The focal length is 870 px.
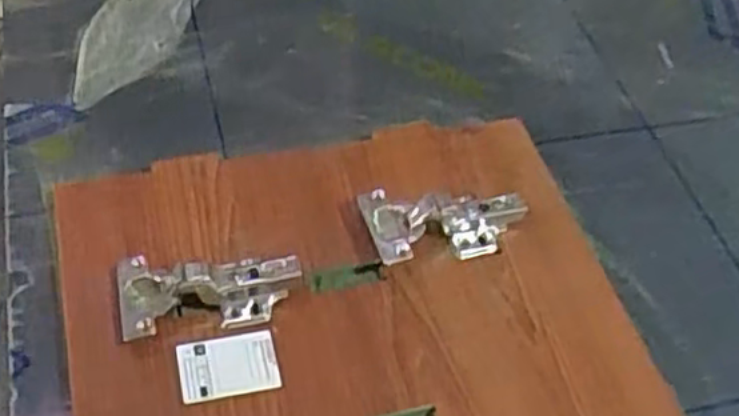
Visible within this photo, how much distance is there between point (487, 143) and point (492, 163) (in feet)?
0.07

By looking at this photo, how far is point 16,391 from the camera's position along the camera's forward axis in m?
0.52

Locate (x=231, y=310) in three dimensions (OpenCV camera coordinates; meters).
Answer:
(-0.088, 0.065, 0.549)

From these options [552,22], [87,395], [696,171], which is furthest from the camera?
[552,22]

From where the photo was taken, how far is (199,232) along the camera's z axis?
60.1cm

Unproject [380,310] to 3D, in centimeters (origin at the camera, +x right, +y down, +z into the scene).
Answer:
(0.7, 6.6, 56.6)

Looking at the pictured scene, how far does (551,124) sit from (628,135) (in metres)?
0.06

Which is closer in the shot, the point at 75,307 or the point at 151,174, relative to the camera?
the point at 75,307

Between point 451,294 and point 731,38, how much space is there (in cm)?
39.2

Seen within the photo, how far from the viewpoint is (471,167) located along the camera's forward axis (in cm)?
63.1

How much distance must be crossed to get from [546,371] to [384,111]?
0.827 ft

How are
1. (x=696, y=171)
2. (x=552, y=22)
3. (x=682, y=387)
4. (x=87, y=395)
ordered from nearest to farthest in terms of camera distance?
(x=87, y=395)
(x=682, y=387)
(x=696, y=171)
(x=552, y=22)

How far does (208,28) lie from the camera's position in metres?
0.72

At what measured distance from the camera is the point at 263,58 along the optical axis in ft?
2.33

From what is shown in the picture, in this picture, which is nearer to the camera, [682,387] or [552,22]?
[682,387]

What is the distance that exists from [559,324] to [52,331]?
329 mm

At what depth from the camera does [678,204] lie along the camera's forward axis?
2.178 feet

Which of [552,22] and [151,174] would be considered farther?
[552,22]

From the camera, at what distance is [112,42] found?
714 mm

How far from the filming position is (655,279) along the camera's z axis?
24.60 inches

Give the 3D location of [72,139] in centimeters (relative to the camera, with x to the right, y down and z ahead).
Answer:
(-22.4, -5.2, 64.4)

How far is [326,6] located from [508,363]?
36.5 centimetres

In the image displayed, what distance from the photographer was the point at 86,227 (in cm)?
59.2
